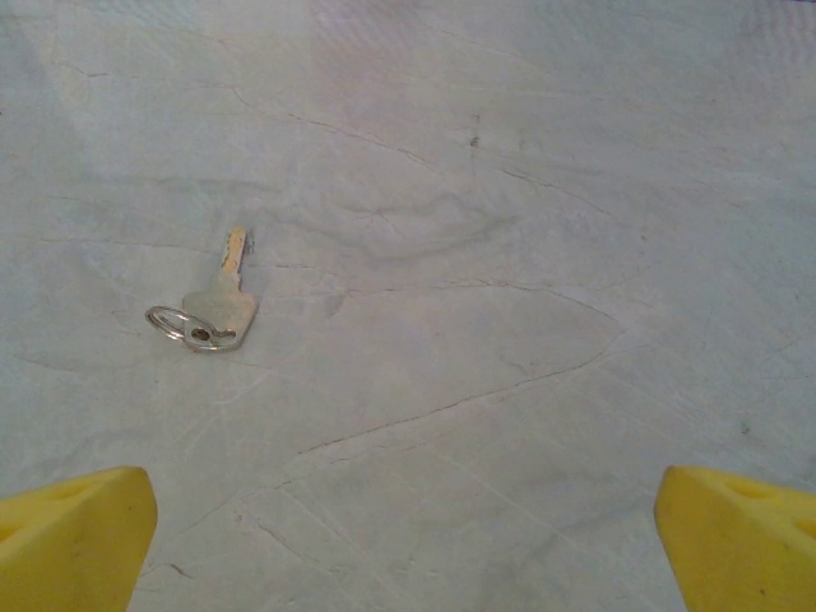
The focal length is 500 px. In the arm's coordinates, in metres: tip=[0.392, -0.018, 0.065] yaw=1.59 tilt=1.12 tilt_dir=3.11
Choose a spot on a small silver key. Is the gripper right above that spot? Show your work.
Small silver key: at (219, 301)
Going straight down, the gripper lands at: (386, 553)
Gap right in the picture ~ -0.058 m
Gap up in the picture ~ 0.077 m
Picture right, in the arm's axes = (cos(yaw), sin(yaw)) = (cos(1.59), sin(1.59)) = (-0.019, 1.000)
Picture up, in the arm's axes = (-sin(yaw), cos(yaw)) = (-1.000, -0.019)
Move = gap right * picture right + gap up * picture up = -0.058 * (-0.019, 1.000) + 0.077 * (-1.000, -0.019) = (-0.076, -0.059) m
Target = tip + move = (0.392, -0.018) + (-0.076, -0.059) = (0.316, -0.077) m
Length of the move = sqrt((-0.076)**2 + (-0.059)**2) = 0.096 m
Lined up (within 0.02 m)? 0.096 >= 0.02, so no
